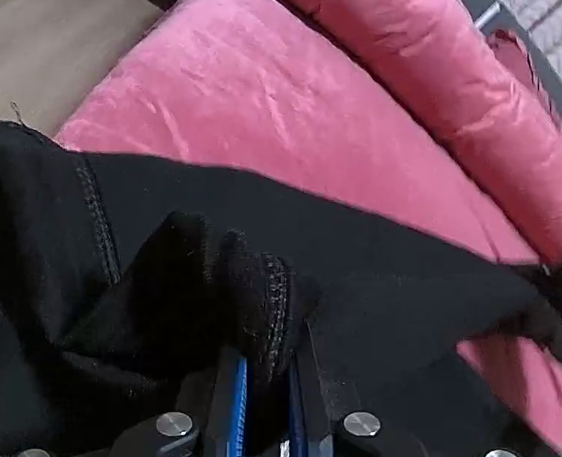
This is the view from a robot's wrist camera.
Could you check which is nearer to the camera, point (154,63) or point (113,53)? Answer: point (154,63)
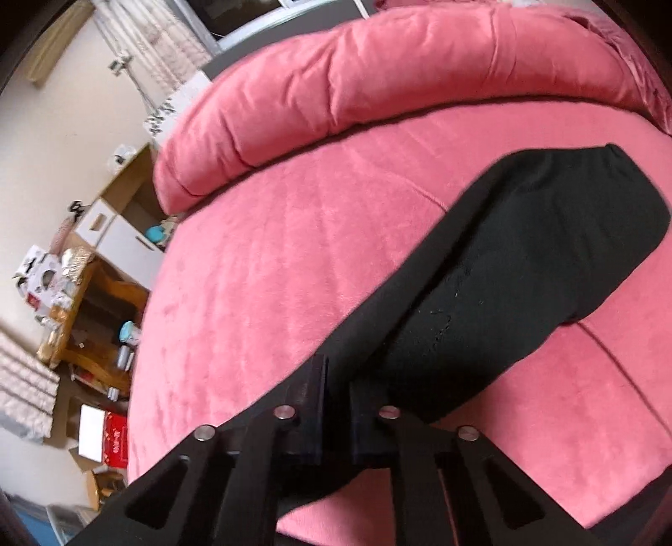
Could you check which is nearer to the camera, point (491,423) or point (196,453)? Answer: point (196,453)
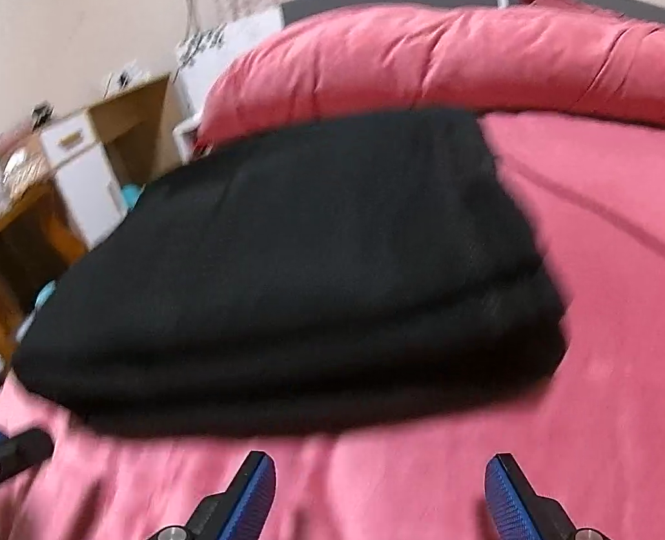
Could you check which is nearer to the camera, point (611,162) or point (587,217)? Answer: point (587,217)
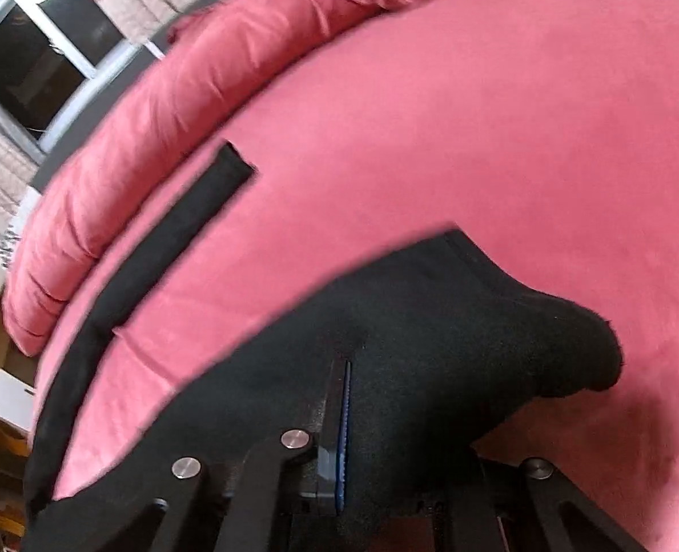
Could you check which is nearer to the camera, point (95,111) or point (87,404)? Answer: point (87,404)
